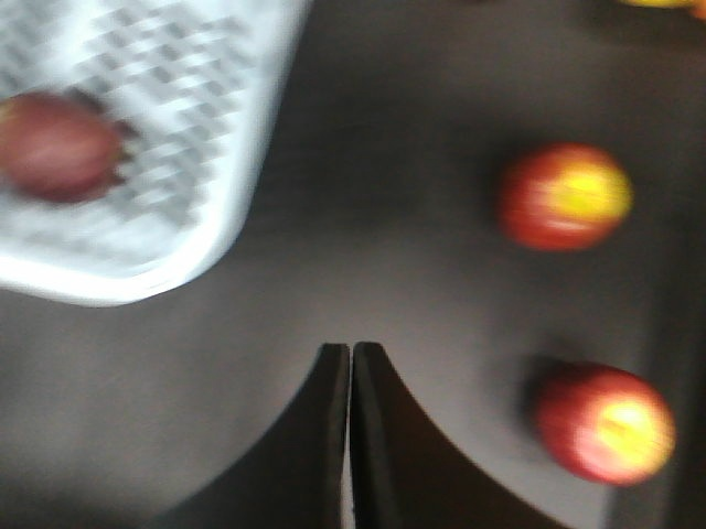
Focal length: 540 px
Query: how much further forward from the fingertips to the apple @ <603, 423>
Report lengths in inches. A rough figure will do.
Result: 7in
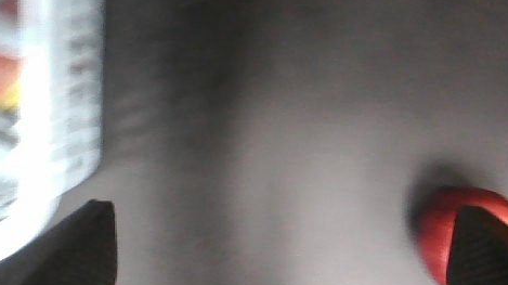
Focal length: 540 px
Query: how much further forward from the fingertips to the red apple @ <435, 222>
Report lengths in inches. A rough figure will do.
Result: 9in
